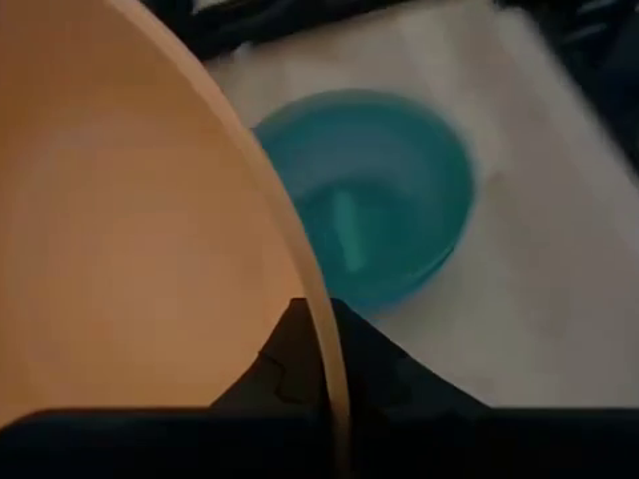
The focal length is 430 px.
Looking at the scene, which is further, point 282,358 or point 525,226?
point 525,226

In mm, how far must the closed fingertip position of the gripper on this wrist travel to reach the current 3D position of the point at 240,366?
34

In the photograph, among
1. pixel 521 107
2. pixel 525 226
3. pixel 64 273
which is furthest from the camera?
pixel 521 107

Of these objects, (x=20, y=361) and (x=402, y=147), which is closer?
(x=20, y=361)

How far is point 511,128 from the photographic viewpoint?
1.296ft

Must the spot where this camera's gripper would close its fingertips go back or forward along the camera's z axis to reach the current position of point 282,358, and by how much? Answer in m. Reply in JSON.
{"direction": "back", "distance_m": 0.038}

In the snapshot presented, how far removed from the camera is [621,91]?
15.94 inches

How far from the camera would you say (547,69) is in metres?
0.420

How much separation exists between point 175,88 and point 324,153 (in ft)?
0.771

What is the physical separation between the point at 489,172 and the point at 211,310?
1.041ft

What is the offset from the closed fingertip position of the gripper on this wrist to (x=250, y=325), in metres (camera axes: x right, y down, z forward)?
(-0.021, 0.005, 0.013)

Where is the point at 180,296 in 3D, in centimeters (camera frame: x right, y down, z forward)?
(-4.2, 1.7, 12.8)

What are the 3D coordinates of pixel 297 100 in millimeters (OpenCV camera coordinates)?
(-24, -145, 450)

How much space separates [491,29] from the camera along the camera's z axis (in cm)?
45.2

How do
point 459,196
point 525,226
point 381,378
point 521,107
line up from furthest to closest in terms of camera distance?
1. point 521,107
2. point 525,226
3. point 459,196
4. point 381,378

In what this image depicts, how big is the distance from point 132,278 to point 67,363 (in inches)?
1.53

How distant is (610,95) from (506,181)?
0.432 feet

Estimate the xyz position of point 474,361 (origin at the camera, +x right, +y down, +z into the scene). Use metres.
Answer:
(0.109, 0.086, 0.312)

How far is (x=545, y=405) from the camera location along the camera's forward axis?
0.294m

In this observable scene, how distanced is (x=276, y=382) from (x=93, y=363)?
0.099 meters

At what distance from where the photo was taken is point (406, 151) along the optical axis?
0.328m

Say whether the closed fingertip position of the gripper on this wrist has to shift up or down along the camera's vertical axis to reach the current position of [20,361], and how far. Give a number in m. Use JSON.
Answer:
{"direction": "down", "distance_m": 0.021}

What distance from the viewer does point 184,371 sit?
129mm

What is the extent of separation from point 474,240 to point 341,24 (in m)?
0.297

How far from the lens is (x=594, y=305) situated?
31.8 cm

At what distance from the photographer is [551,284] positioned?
1.079 feet

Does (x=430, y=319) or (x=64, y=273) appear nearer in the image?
(x=64, y=273)
